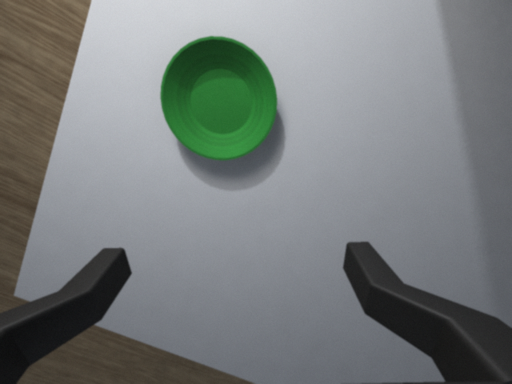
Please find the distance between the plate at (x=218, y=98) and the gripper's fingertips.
26.3 cm
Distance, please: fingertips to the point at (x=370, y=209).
33.9 cm
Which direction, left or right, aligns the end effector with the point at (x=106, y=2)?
left
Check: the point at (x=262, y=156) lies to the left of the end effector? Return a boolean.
false
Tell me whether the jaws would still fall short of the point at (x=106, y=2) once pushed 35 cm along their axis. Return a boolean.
false
